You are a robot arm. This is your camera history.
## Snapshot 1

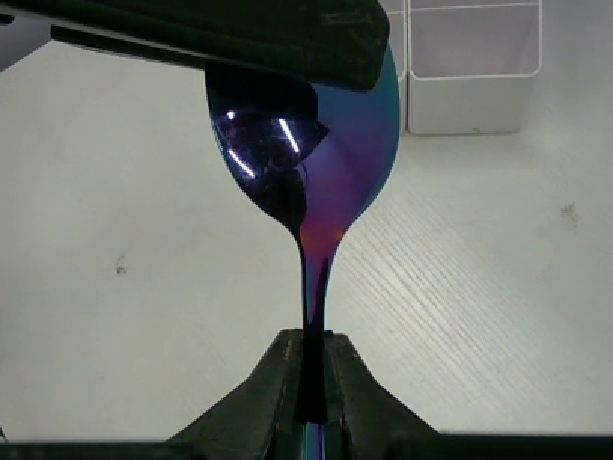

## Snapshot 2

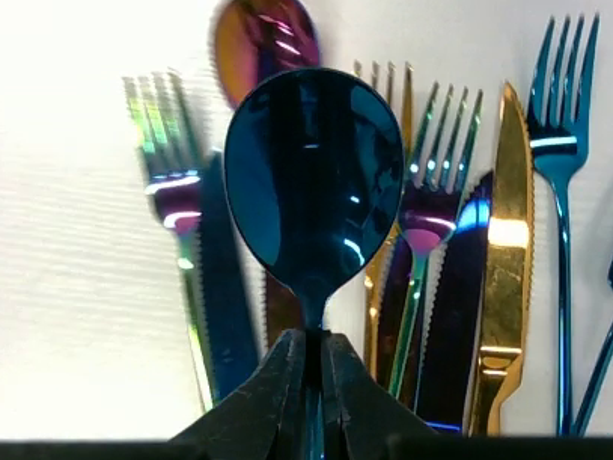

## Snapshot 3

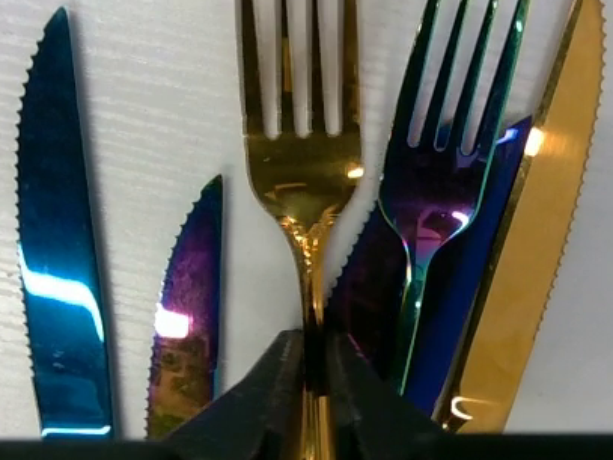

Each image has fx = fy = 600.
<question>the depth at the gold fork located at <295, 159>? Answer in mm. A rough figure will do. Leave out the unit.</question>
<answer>131</answer>
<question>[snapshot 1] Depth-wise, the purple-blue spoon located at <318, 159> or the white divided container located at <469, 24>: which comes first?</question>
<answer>purple-blue spoon</answer>
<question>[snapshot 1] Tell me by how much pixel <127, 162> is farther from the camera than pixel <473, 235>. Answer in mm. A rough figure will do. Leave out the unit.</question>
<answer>84</answer>
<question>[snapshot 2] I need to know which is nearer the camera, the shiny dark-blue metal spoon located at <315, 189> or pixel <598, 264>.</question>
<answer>shiny dark-blue metal spoon located at <315, 189></answer>
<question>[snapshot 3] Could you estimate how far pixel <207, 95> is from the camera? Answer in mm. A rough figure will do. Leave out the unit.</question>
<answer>134</answer>
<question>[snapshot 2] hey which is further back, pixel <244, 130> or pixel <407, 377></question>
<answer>pixel <407, 377></answer>
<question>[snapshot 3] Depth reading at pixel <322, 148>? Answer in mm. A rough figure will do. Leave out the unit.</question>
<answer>131</answer>
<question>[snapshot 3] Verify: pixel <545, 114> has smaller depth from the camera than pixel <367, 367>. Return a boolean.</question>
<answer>False</answer>
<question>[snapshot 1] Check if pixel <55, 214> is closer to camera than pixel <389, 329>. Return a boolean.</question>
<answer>False</answer>
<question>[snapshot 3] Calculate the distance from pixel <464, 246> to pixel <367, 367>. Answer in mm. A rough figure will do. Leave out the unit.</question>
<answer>45</answer>
